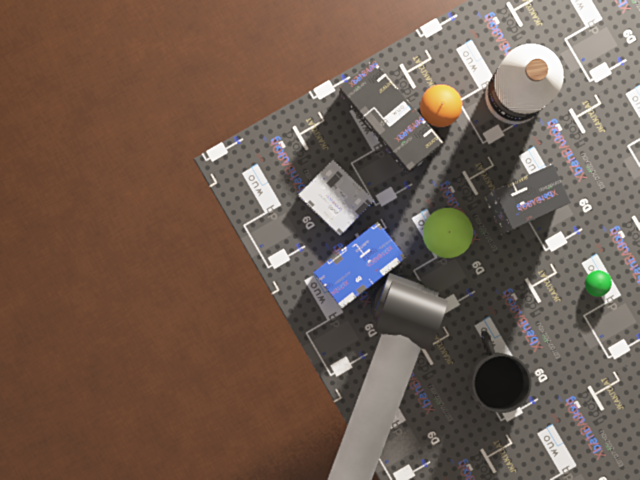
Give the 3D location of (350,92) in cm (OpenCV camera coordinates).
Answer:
(4.4, -21.4, 283.3)

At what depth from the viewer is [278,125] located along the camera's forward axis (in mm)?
2920

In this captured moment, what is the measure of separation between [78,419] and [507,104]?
137.6cm

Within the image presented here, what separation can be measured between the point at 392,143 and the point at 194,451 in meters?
1.14

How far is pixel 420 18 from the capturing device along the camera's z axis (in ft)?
12.48

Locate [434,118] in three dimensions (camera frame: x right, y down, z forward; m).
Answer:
(0.168, -0.179, 2.872)

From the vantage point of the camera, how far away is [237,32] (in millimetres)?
3803

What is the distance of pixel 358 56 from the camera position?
3801mm

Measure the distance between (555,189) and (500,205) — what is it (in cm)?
8.0

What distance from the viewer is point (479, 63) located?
292.3 centimetres

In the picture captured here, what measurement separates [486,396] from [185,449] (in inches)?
40.30

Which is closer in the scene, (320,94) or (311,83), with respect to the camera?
(320,94)

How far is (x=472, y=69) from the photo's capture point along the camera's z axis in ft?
9.59

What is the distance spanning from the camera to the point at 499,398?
9.517ft

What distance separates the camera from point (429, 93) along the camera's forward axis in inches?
113.15

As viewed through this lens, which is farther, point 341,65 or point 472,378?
point 341,65

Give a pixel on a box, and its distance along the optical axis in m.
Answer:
[359, 265], 2.840 m
